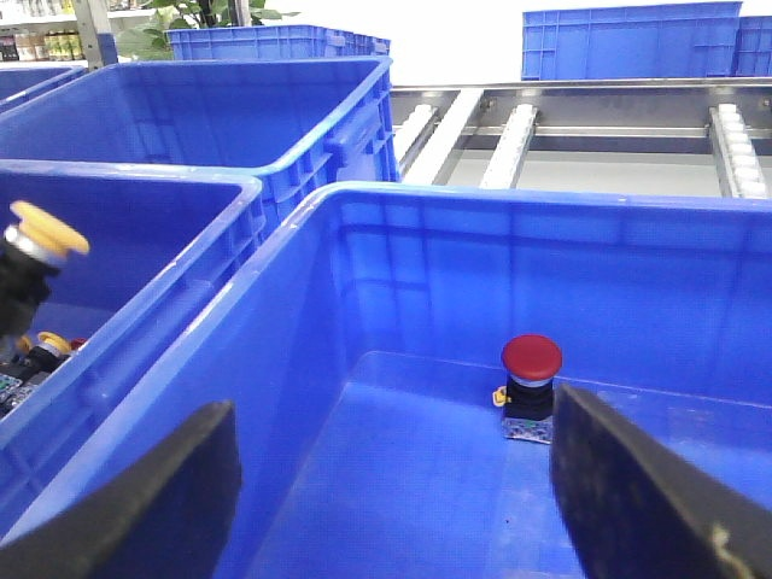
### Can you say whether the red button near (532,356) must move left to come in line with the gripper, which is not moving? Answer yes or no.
Yes.

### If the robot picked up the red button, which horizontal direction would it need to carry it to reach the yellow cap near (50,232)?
Left.

